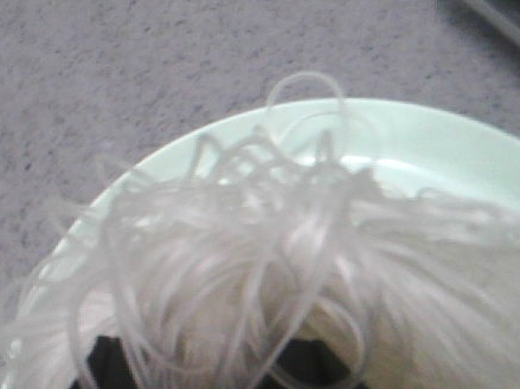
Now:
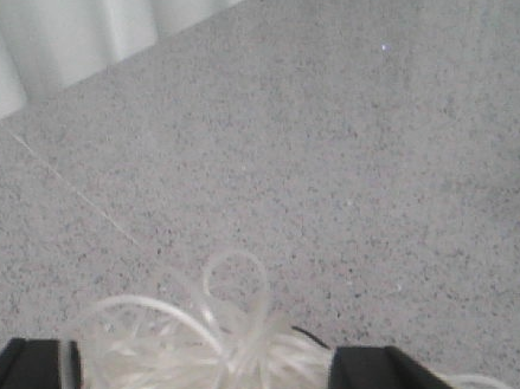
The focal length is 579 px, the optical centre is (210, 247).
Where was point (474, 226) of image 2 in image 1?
out of view
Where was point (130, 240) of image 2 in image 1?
out of view
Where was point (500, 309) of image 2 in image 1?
out of view
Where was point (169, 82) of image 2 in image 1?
out of view
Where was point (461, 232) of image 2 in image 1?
out of view
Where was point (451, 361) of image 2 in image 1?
out of view
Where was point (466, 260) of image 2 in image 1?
out of view
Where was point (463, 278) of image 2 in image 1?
out of view
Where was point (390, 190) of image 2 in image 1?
out of view
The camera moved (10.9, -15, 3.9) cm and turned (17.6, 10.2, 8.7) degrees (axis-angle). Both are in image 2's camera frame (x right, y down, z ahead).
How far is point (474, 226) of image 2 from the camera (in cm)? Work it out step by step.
Same point in image 1: out of view, so can't triangulate
Estimated depth ≈ 32.3 cm
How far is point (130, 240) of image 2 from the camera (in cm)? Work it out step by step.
Same point in image 1: out of view, so can't triangulate
Estimated depth ≈ 34.8 cm
